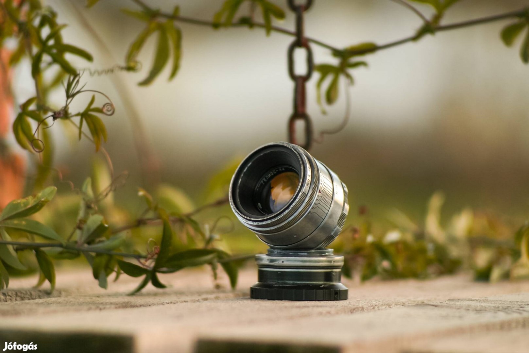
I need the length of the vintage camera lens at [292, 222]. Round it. Estimated 9 cm.
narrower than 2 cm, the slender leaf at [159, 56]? Yes
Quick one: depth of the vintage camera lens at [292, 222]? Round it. The camera is 50 cm from the vintage camera lens at [292, 222].
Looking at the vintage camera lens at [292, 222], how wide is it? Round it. That'd be about 6 cm.
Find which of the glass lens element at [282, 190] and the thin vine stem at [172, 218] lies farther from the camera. I think the thin vine stem.
